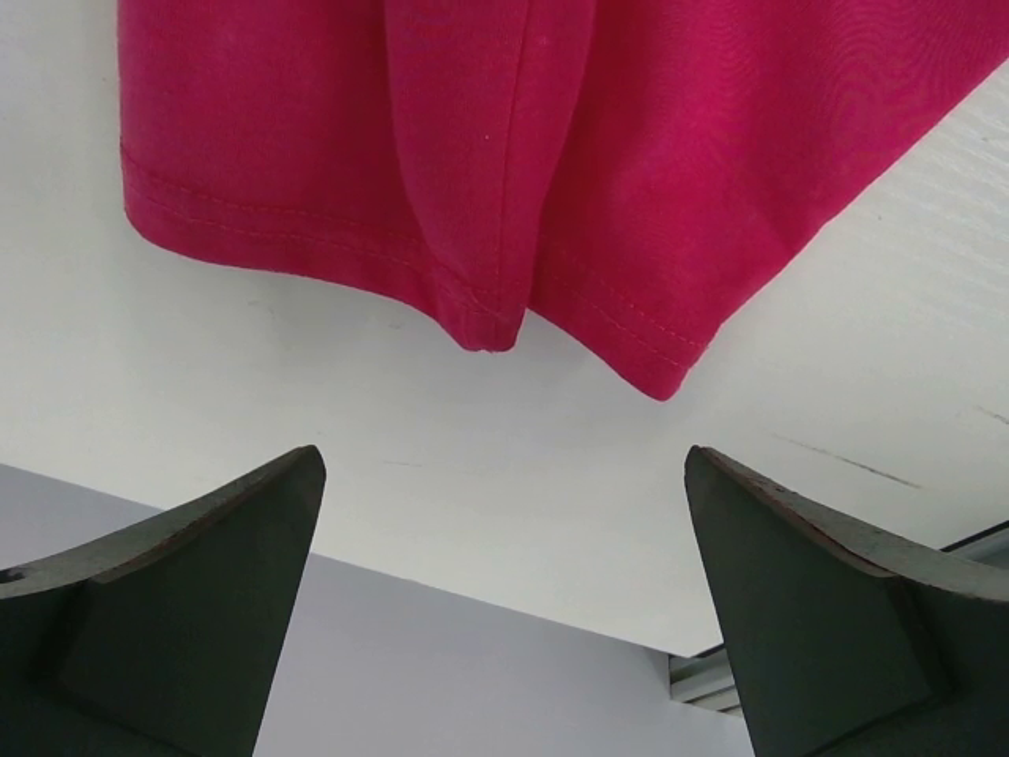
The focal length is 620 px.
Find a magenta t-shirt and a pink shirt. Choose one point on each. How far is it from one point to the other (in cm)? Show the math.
Magenta t-shirt: pixel (316, 126), depth ≈ 13.2 cm
Pink shirt: pixel (473, 158), depth ≈ 12.5 cm
Difference in the image plane ≈ 3.5 cm
Depth difference = 13.2 - 12.5 = 0.7 cm
Straight-line distance = √(difference in the image plane² + depth difference²) = √(3.5² + 0.7²) = 3.6 cm
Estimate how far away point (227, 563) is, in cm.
10.1
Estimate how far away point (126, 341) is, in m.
0.218
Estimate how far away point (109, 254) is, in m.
0.187
